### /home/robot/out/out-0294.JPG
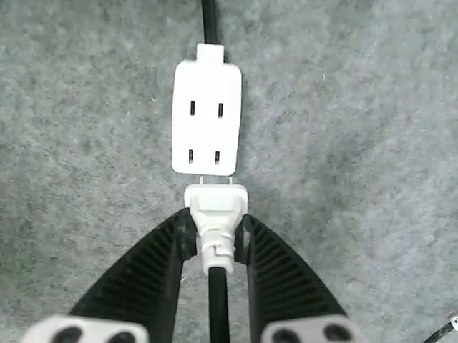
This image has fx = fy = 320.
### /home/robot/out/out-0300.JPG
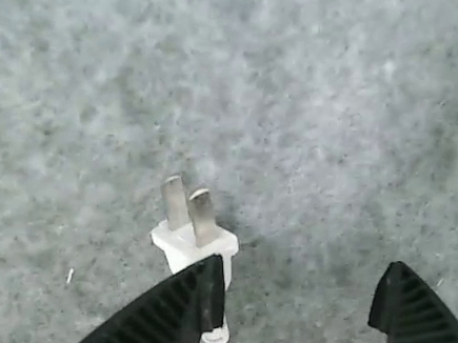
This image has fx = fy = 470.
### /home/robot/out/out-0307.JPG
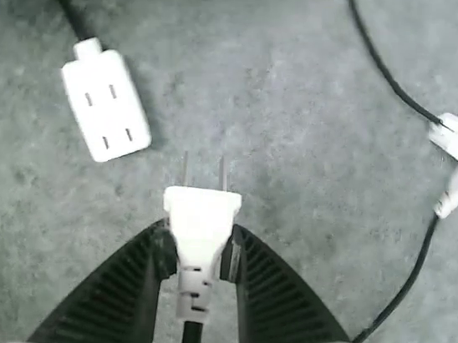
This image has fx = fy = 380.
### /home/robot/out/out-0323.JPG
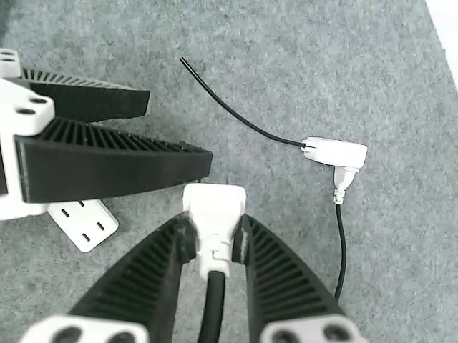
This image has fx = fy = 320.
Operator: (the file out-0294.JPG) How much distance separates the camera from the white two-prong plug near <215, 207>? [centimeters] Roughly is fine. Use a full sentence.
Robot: Along the camera's viewing axis, the white two-prong plug near <215, 207> is 13 centimetres out.
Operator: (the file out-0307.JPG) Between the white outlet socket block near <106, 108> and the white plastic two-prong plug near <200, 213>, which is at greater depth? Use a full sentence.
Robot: Of the white outlet socket block near <106, 108> and the white plastic two-prong plug near <200, 213>, the more remote from the camera is the white outlet socket block.
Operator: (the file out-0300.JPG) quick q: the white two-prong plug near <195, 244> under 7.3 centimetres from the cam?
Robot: No
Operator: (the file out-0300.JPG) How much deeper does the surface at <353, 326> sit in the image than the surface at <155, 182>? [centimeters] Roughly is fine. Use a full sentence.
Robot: The depth of the surface at <353, 326> exceeds that of the surface at <155, 182> by 2 centimetres.
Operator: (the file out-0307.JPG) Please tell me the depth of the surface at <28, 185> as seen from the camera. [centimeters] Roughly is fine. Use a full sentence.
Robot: The surface at <28, 185> appears at a camera distance of 21 centimetres.
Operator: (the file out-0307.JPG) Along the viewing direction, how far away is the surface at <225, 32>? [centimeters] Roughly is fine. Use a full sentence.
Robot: Seen from the camera, the surface at <225, 32> lies at a depth of 20 centimetres.
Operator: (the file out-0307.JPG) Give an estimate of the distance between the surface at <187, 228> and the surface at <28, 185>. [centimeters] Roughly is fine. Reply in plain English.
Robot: Straight-line distance, the surface at <187, 228> to the surface at <28, 185>: 13 centimetres.
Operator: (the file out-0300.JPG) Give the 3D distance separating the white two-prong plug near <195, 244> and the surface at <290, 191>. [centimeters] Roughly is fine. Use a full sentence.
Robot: The vector from the white two-prong plug near <195, 244> to the surface at <290, 191> has a length of 3 centimetres.
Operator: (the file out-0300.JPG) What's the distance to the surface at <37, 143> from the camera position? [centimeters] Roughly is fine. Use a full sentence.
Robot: From where the picture was taken, the surface at <37, 143> is about 13 centimetres away.
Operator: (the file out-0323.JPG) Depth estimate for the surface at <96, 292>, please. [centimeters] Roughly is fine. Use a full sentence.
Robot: Along the camera's viewing axis, the surface at <96, 292> is 8 centimetres out.
